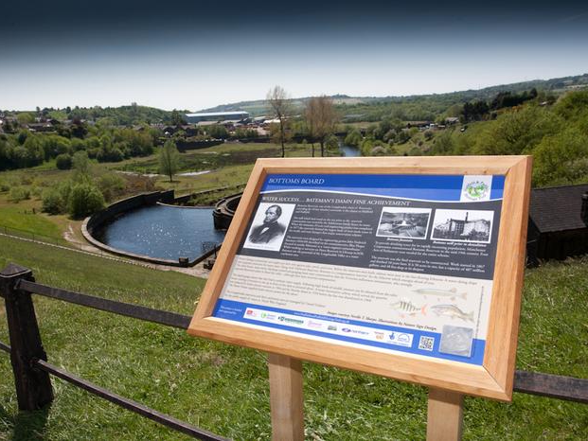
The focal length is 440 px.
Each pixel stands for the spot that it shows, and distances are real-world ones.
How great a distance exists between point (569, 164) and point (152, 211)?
41679mm

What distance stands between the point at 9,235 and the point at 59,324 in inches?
1084

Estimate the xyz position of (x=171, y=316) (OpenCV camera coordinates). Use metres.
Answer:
(-0.53, 0.42, 1.93)

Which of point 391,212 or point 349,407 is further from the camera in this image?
point 349,407

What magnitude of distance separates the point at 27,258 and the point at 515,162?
16484 mm

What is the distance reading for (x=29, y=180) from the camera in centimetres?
5892

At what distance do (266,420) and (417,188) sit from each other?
1897mm

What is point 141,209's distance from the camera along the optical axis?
5334 cm

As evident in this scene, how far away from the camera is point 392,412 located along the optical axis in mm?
3009

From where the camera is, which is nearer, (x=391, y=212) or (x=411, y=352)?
(x=411, y=352)

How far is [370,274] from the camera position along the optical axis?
5.03 feet

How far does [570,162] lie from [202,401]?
40.2 m

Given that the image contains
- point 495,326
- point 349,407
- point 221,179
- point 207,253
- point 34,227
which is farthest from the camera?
point 221,179

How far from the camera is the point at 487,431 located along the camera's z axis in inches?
108

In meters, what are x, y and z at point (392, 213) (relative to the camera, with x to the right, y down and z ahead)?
(0.36, -0.03, 1.62)

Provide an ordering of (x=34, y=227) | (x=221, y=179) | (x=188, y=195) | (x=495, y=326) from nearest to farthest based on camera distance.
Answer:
(x=495, y=326), (x=34, y=227), (x=188, y=195), (x=221, y=179)

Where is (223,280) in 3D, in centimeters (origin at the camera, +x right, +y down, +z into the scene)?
(-28, 24, 180)

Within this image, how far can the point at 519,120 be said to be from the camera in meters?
46.2

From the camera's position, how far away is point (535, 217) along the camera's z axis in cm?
2010

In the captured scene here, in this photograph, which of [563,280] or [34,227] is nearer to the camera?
[563,280]

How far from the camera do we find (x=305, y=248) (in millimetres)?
1727

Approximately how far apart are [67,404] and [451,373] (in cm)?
279

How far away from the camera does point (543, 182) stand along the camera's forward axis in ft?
121
